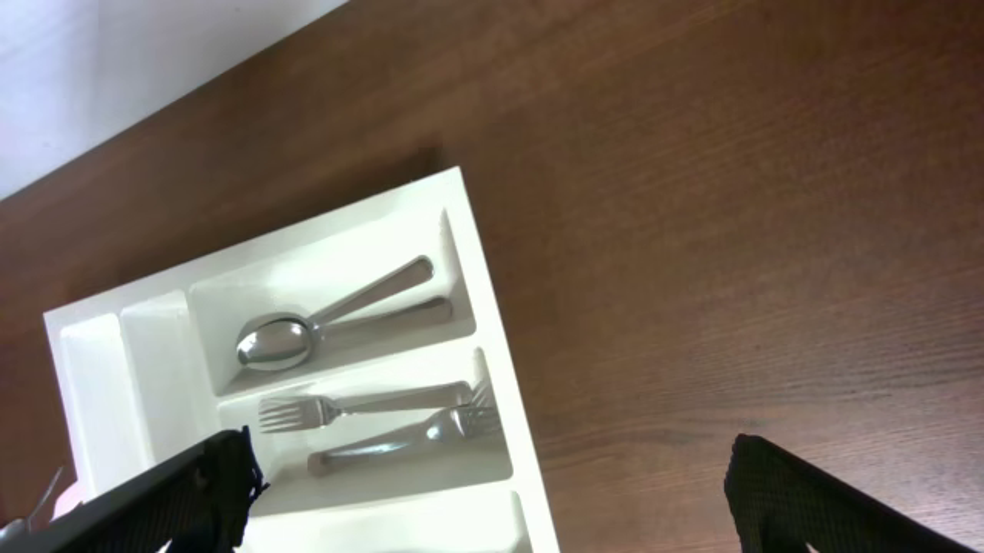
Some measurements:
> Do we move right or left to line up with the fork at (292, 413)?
Looks like left.
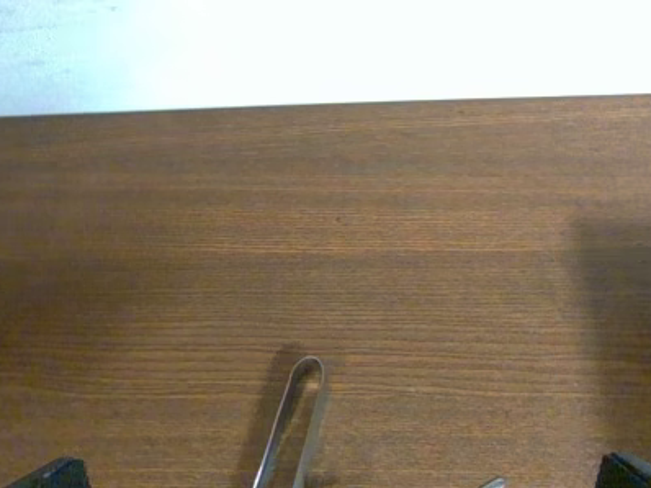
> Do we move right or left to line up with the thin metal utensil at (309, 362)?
Looks like left.
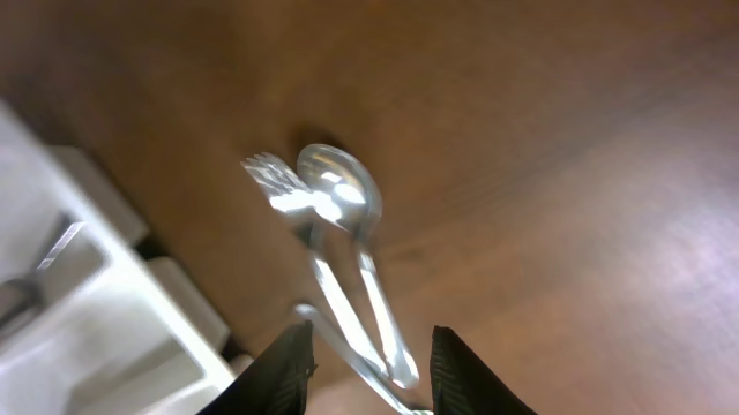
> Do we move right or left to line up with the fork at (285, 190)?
Looks like left.
